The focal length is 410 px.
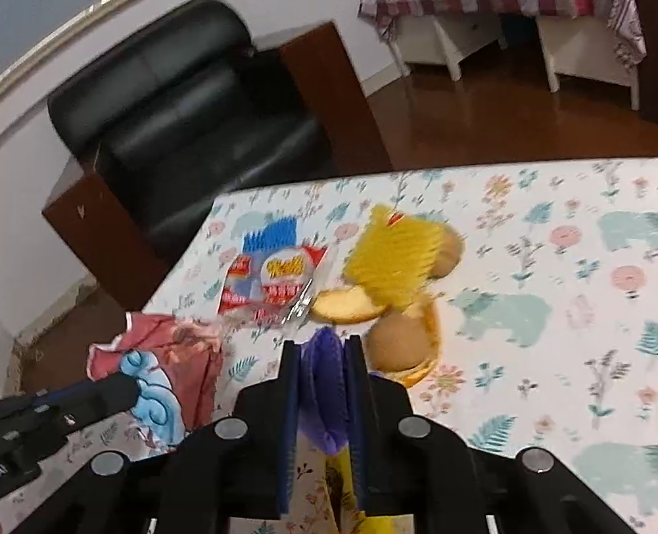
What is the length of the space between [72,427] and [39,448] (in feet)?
0.09

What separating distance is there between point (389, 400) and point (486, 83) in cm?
181.3

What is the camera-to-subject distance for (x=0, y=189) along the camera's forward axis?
1.24 m

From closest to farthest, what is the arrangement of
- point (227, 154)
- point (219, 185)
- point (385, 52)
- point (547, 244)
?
point (547, 244) → point (219, 185) → point (227, 154) → point (385, 52)

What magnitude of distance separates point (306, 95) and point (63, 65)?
102.1 cm

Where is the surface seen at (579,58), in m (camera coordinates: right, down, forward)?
(0.898, -0.725, 1.095)

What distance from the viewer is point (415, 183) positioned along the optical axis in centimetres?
35.1

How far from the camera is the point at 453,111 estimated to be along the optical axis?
1.50m

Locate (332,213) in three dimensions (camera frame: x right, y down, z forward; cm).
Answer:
(0.4, -5.0, 38.1)

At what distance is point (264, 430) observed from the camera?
86 mm

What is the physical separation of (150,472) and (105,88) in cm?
149.9

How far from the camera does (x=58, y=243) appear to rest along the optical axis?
148.2 cm

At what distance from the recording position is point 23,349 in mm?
1511

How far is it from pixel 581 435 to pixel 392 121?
164.8 cm

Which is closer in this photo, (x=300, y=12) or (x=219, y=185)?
(x=219, y=185)

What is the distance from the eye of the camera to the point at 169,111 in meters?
1.27

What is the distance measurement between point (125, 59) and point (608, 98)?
1774 millimetres

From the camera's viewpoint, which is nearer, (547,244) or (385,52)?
(547,244)

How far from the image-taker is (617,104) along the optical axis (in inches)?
42.68

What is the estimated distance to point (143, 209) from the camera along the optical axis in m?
1.06

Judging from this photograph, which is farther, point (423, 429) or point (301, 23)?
point (301, 23)

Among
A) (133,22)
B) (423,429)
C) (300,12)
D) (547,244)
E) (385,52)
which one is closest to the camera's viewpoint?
(423,429)

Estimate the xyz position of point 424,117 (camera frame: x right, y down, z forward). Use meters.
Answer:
(0.396, -0.607, 1.550)
